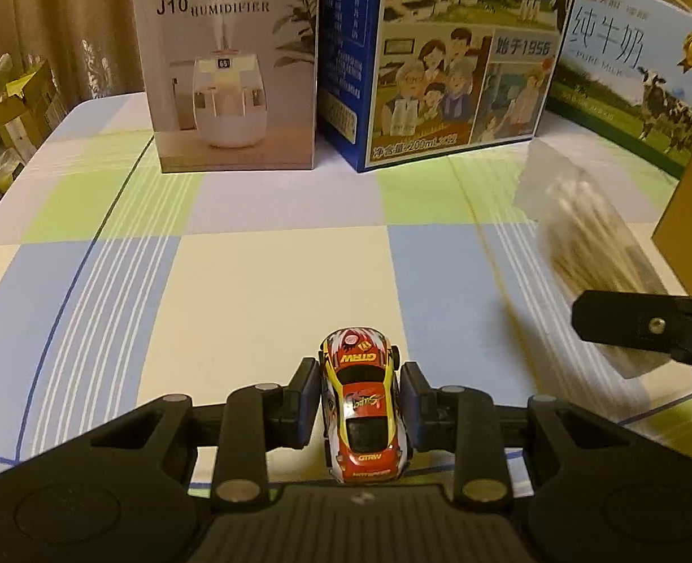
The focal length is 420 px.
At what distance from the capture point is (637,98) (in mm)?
381

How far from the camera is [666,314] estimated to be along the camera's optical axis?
3.78 inches

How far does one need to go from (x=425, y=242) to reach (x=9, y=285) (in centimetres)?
30.9

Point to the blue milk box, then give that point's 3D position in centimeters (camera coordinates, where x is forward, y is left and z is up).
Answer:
(453, 40), at (28.4, -8.3, 18.8)

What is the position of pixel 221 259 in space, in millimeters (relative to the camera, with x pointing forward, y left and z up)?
(269, 82, 14)

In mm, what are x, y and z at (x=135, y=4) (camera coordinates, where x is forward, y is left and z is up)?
(222, 151, 192)

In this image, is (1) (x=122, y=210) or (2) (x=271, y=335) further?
(1) (x=122, y=210)

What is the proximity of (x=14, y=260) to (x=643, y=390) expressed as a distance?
45.3 centimetres

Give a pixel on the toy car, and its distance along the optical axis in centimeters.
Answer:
(364, 407), 13.7 centimeters

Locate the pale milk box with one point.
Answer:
(656, 74)

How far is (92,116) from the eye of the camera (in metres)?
0.412

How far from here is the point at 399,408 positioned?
0.448 ft

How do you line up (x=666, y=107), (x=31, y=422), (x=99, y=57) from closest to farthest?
(x=31, y=422) → (x=666, y=107) → (x=99, y=57)

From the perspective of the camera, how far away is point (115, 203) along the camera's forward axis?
0.303 meters

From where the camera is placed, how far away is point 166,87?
0.275 m

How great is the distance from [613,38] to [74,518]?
57.3 centimetres

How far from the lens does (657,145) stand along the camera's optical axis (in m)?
0.392

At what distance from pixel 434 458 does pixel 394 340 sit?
0.072 meters

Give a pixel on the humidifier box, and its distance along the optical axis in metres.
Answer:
(230, 68), 0.270 metres

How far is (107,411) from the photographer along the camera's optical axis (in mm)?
190

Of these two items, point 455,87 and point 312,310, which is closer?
point 312,310
